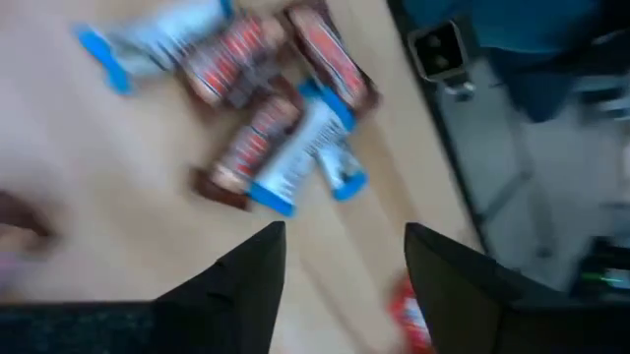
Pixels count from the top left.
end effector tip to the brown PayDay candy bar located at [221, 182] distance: 10.6 centimeters
